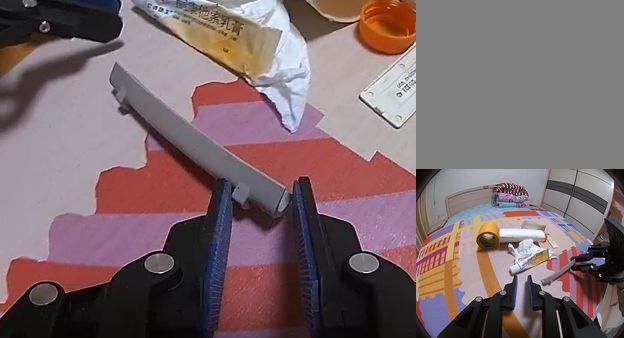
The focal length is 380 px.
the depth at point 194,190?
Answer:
14.7 cm.
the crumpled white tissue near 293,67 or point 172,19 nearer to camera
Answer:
The crumpled white tissue near 293,67.
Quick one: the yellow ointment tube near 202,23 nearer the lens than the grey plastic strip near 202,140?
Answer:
No.
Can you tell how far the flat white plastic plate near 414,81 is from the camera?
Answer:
15.1 cm.
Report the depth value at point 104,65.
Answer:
18.3 cm.
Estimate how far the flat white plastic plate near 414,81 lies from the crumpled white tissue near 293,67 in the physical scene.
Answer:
5.7 cm.
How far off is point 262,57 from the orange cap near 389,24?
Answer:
6.7 cm.
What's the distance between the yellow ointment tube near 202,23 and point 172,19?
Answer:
1.9 cm.
